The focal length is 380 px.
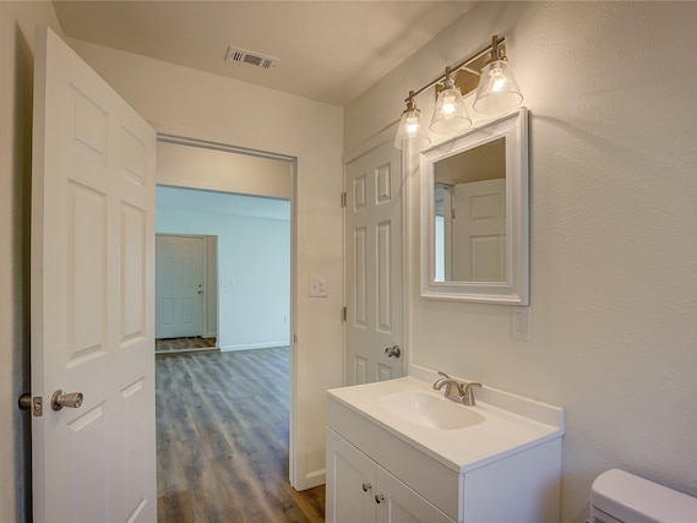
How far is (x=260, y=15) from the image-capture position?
1.60 metres

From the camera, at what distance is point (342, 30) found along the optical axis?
5.54 feet

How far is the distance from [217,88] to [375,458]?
2009 mm

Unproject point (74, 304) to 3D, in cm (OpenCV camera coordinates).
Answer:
(-93, 15, 131)

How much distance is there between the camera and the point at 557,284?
120cm

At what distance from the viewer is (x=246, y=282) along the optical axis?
21.3 feet

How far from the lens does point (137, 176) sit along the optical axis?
5.75 ft

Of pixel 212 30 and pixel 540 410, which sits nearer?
pixel 540 410

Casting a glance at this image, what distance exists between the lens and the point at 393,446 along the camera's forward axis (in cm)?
121

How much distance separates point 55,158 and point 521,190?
1.53 meters

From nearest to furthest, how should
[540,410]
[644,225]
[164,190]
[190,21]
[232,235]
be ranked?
[644,225]
[540,410]
[190,21]
[164,190]
[232,235]

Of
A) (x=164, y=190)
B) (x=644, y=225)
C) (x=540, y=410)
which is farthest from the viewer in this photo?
(x=164, y=190)

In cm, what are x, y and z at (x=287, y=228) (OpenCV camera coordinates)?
(-111, -61, 693)

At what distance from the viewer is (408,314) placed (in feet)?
6.11

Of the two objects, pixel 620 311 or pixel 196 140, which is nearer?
pixel 620 311

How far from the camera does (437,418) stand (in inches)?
58.6

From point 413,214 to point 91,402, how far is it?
4.97ft

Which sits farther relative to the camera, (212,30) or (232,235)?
(232,235)

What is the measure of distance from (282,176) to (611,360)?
3.17 meters

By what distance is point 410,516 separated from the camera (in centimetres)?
114

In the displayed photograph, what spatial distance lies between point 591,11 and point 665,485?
135 centimetres

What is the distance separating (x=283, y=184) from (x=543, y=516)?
10.5 ft

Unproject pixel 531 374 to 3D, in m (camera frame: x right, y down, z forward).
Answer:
(0.63, 0.39, 1.28)
